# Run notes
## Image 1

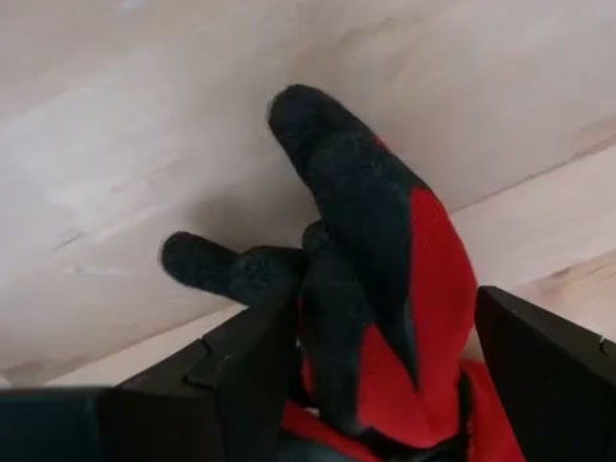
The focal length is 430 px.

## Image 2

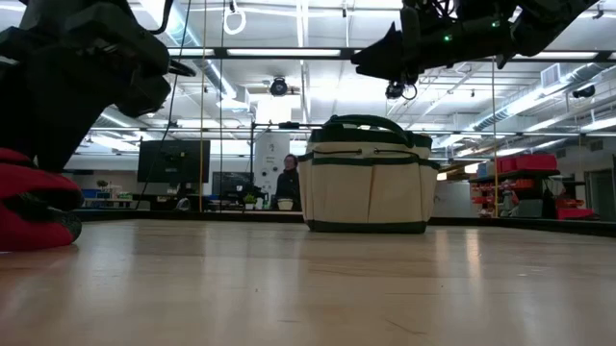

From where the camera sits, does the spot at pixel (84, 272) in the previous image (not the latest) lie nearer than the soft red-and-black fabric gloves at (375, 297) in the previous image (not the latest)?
No

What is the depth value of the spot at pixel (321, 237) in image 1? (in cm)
Approx. 10.5 cm

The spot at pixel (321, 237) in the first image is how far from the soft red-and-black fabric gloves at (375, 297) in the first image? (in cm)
Approx. 2.2 cm

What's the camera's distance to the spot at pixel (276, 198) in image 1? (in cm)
Approx. 14.6 cm

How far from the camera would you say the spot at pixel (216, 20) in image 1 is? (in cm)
Approx. 11.9 cm

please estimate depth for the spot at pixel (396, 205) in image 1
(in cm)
Approx. 8.8 cm

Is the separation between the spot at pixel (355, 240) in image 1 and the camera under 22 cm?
Yes

